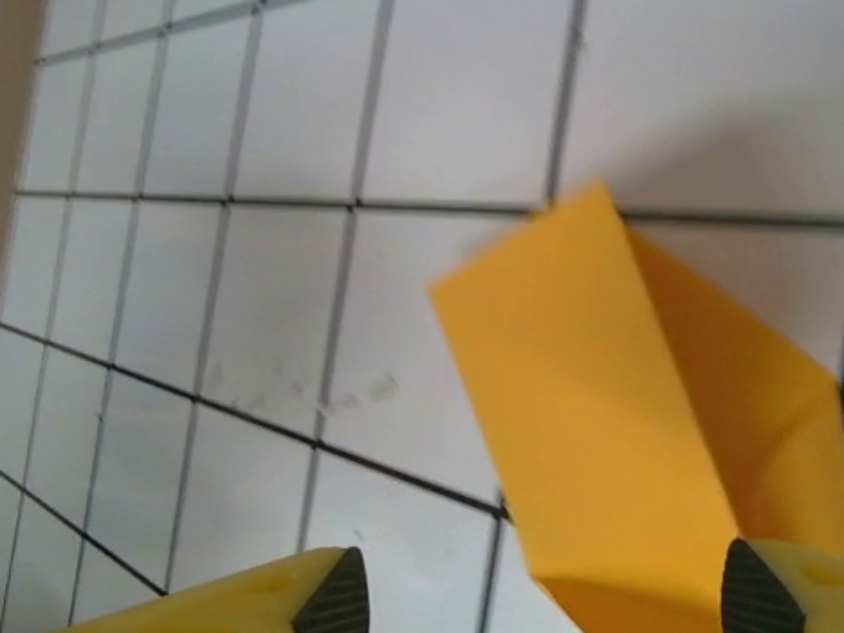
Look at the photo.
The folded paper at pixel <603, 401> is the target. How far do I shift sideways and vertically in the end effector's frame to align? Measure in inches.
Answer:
right 0.6 inches / down 1.1 inches
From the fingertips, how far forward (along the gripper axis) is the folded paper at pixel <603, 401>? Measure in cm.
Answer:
approximately 8.4 centimeters
